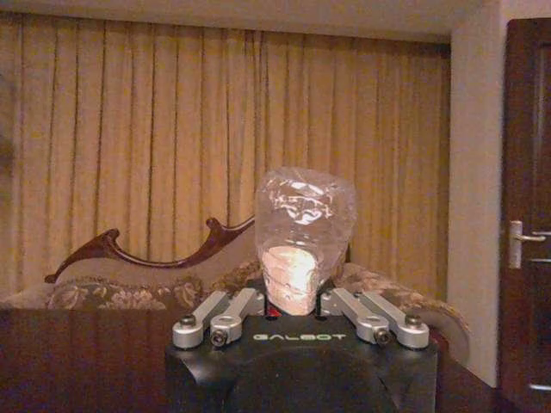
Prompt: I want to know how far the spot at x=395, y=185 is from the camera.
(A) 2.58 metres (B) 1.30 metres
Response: A

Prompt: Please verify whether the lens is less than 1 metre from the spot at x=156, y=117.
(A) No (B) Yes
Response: A

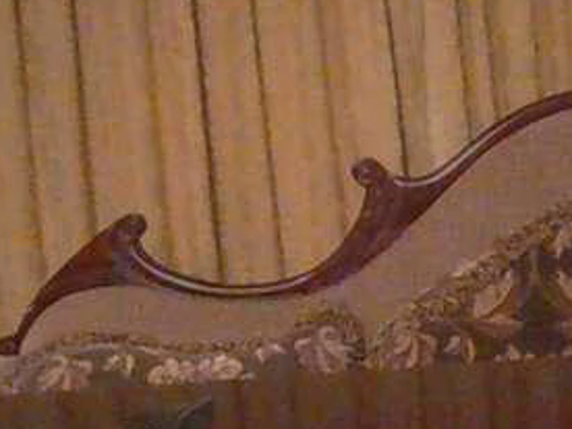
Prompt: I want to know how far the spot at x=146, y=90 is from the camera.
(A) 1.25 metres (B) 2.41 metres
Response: B

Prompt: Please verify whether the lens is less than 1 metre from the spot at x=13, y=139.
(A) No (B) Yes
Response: A

